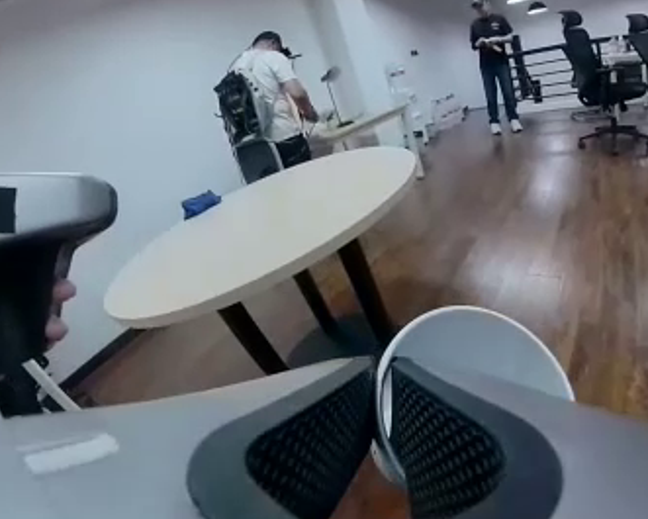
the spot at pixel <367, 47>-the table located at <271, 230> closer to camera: The table located at <271, 230>
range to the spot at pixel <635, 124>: 1.65 meters
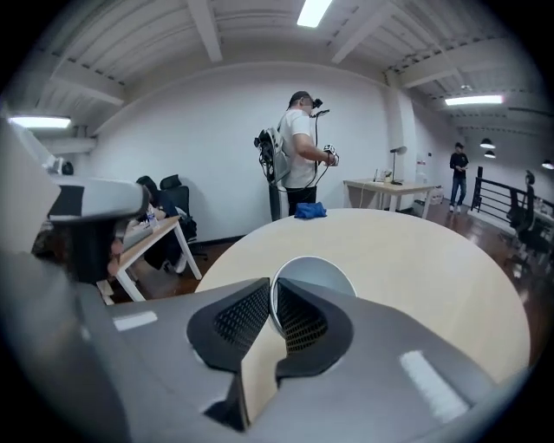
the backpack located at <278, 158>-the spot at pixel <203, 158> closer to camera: The backpack located at <278, 158>
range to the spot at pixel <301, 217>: 0.63 meters
